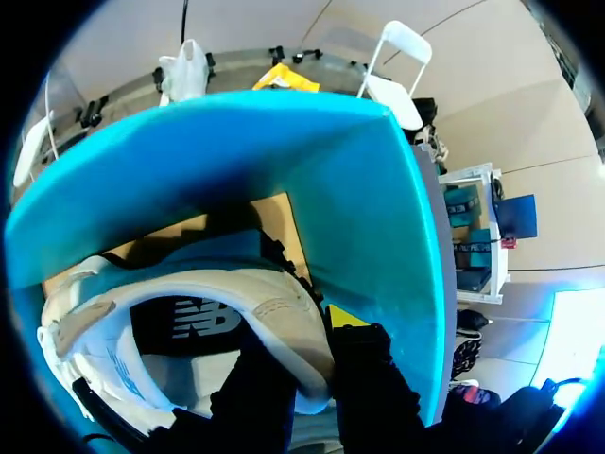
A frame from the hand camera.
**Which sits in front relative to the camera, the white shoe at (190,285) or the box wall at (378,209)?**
the white shoe

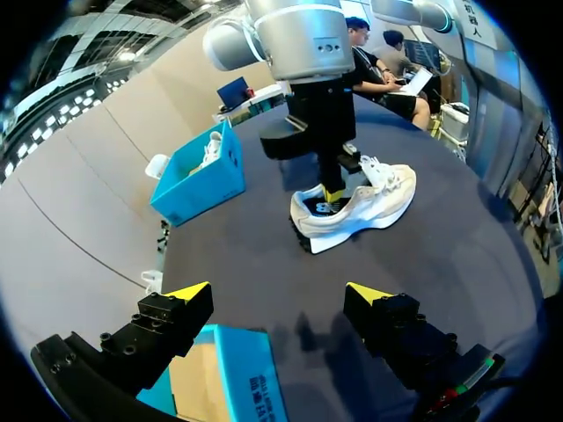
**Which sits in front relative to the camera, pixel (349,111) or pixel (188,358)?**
pixel (349,111)

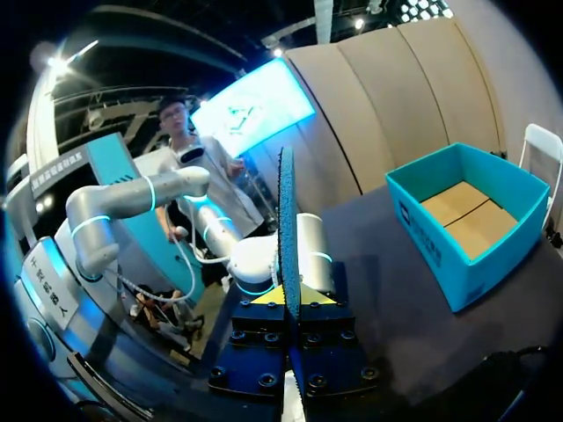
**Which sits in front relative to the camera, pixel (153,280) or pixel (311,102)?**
pixel (311,102)

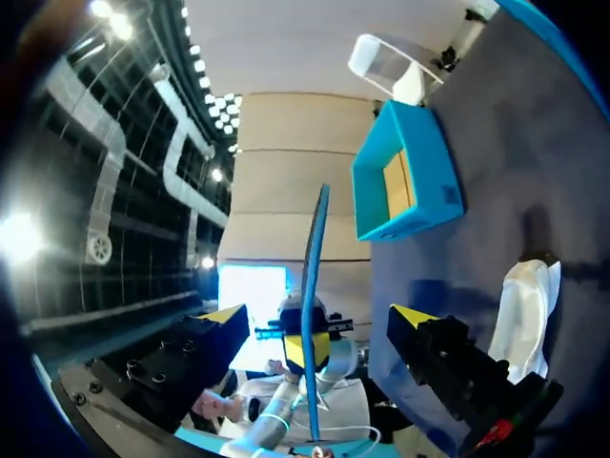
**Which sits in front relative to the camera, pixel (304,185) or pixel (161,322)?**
pixel (304,185)

